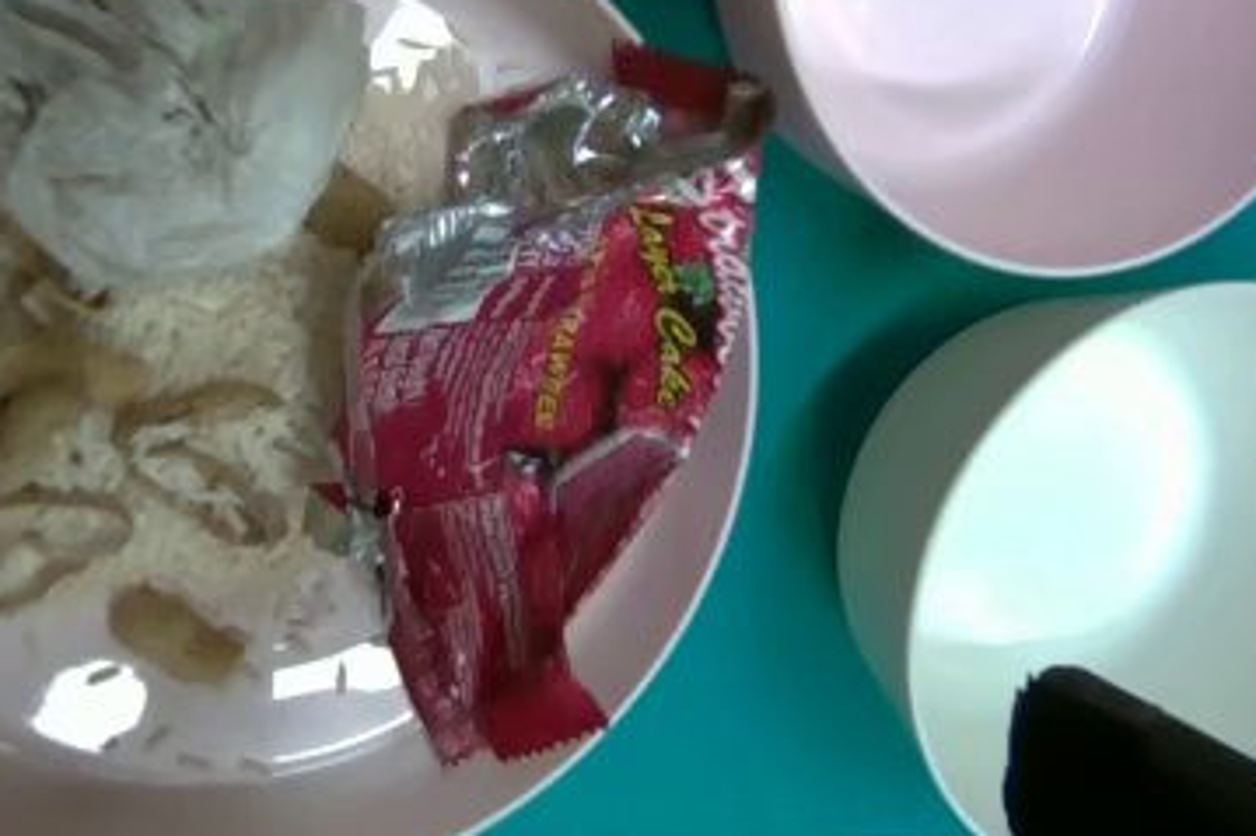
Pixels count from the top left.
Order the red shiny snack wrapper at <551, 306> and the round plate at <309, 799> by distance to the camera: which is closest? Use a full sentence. Of the red shiny snack wrapper at <551, 306> and the round plate at <309, 799>, nearest the camera position is the red shiny snack wrapper.
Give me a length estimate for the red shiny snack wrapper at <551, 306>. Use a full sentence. Lengthwise, the red shiny snack wrapper at <551, 306> comes in at around 120 mm.
